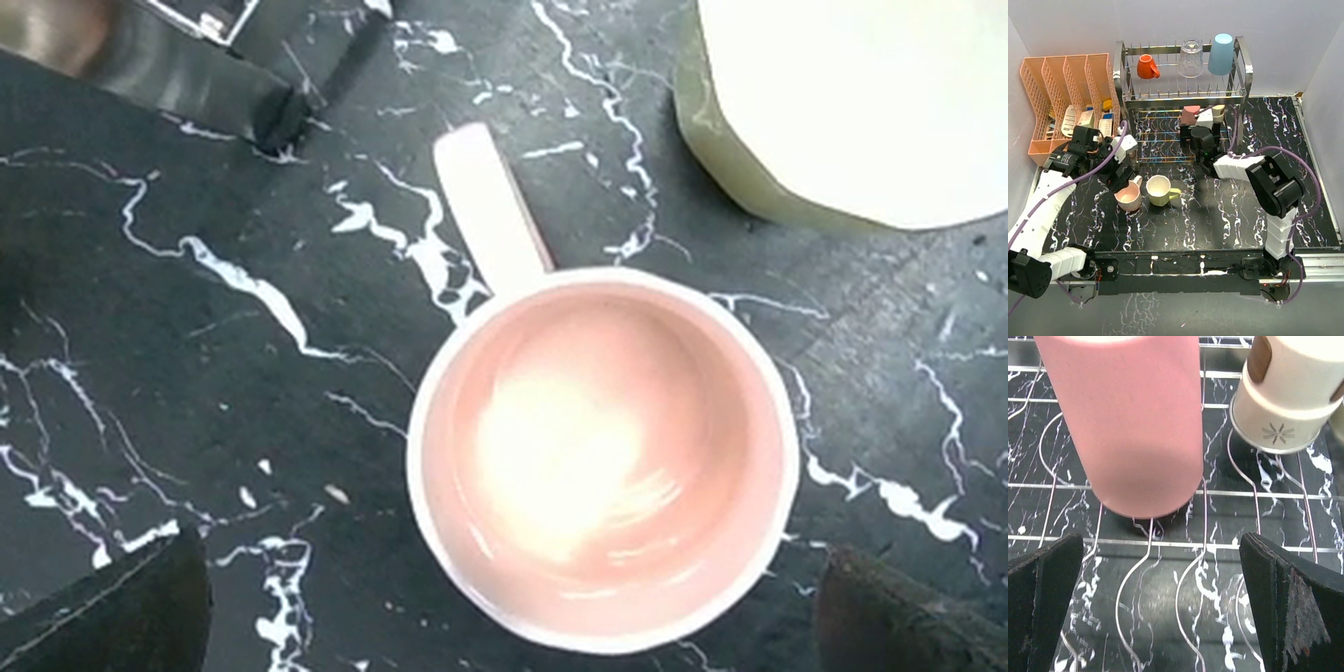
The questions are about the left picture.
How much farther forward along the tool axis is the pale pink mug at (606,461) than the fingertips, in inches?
around 4.8in
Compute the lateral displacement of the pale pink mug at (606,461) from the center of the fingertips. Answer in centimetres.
right by 2.8cm
